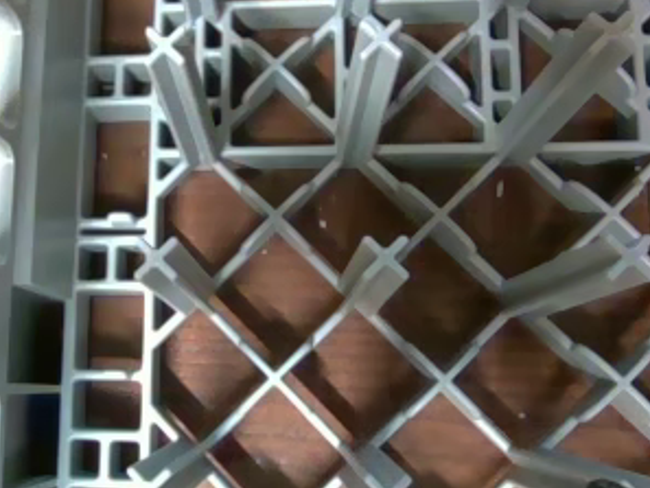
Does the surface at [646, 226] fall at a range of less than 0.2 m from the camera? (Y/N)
N.

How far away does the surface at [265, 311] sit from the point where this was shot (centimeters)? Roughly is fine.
Estimated at 25 cm.

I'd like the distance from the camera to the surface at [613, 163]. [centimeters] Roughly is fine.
The camera is 26 cm from the surface at [613, 163].

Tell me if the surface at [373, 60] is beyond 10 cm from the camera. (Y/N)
Y.

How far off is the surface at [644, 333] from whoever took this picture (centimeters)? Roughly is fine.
The surface at [644, 333] sits about 26 cm away.

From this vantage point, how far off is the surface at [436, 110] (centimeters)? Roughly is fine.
Roughly 27 cm from the viewpoint.

